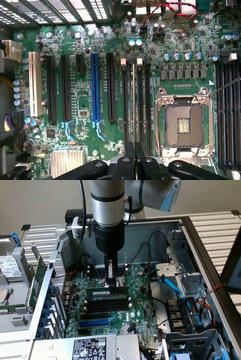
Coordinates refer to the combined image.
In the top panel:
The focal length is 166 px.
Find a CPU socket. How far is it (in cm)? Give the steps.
Position in the image: (183, 125)
Edges: (154, 127), (212, 126)
Apparent size = sqrt((212 - 154)^2 + (127 - 126)^2) = 58 px
Actual size: about 7.7 cm
Distance from the camera = focal length * actual size / apparent size = 166 * 7.7 / 58 = 22.0 cm
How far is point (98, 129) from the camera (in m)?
0.213
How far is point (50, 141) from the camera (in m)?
0.231
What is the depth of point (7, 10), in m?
0.182
